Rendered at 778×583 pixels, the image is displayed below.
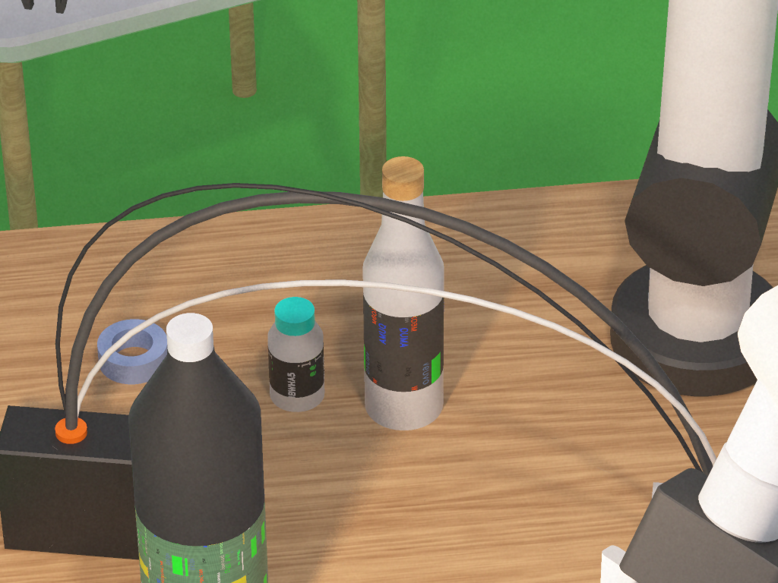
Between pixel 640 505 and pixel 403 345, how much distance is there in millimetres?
212

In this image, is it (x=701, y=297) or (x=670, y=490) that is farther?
(x=701, y=297)

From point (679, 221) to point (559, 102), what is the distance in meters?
1.398

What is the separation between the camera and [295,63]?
3934 millimetres

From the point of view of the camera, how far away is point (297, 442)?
255.1cm

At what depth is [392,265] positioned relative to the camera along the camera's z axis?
2463mm

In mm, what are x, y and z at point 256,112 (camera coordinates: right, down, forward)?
(-152, -205, 3864)

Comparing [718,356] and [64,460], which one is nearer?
[64,460]

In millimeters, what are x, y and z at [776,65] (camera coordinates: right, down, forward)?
(450, -263, 3925)

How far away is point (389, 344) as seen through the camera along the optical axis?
98.62 inches

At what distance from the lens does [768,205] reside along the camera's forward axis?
250.2cm

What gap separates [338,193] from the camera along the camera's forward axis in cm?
232.7

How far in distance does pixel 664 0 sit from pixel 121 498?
69.25 inches

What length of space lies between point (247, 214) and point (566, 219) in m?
0.260

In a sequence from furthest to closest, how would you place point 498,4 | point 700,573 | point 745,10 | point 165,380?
point 498,4
point 745,10
point 165,380
point 700,573

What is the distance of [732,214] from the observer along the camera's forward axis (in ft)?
8.103

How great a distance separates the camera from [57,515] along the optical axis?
243.6 cm

